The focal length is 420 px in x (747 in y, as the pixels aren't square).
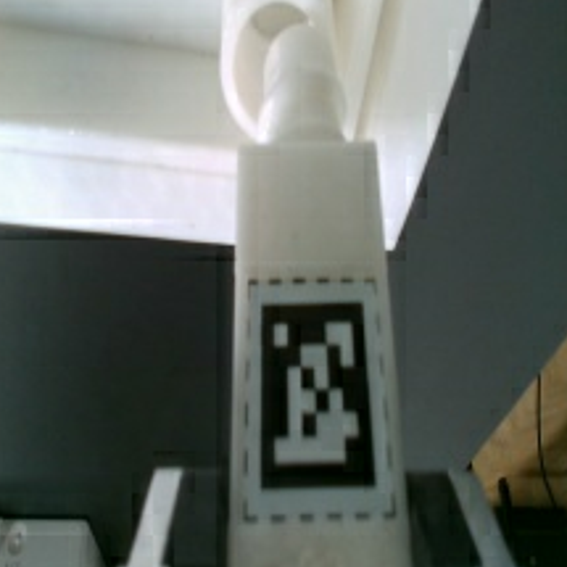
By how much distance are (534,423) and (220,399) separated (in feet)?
7.685

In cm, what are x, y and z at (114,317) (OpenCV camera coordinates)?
(-8.9, 1.0, 22.1)

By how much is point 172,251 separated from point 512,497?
8.983 feet

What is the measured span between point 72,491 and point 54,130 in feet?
0.846

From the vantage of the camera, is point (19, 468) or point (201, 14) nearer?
point (201, 14)

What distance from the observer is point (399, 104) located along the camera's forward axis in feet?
0.410

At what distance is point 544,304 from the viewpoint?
0.235m

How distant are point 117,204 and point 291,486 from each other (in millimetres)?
95

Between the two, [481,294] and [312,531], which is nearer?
[312,531]

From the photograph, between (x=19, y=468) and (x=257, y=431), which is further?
(x=19, y=468)

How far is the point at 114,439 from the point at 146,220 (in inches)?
7.08

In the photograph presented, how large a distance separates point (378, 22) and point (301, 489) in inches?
3.12

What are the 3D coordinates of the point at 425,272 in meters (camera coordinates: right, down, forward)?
(0.073, -0.003, 0.215)

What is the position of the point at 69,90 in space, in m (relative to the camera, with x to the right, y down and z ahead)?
(-0.065, -0.033, 0.127)

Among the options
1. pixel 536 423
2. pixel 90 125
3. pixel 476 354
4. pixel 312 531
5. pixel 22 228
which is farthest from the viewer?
pixel 536 423

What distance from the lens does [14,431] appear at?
0.278m

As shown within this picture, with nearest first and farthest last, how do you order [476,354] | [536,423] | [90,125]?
[90,125] → [476,354] → [536,423]

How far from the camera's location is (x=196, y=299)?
8.51 inches

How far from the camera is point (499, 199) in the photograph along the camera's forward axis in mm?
191

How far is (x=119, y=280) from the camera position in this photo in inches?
8.10

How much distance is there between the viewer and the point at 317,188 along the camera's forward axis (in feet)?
0.268

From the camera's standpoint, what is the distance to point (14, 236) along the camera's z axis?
0.187 metres

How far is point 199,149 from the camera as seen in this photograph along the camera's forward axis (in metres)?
0.129
